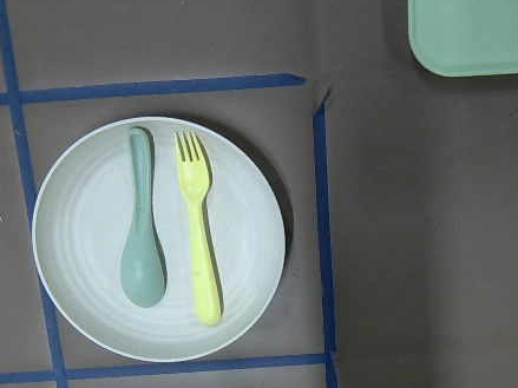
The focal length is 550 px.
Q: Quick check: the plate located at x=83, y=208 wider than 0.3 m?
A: no
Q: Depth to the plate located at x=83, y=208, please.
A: roughly 453 mm
